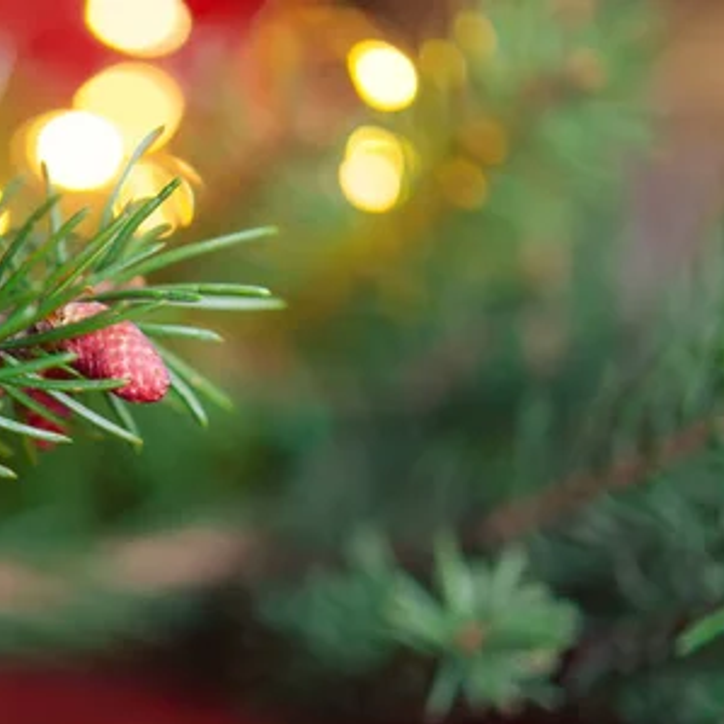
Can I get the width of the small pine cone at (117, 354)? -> approximately 1.0 centimetres
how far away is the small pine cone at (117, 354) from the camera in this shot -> approximately 32.3 centimetres
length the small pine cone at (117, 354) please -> approximately 2.1 centimetres
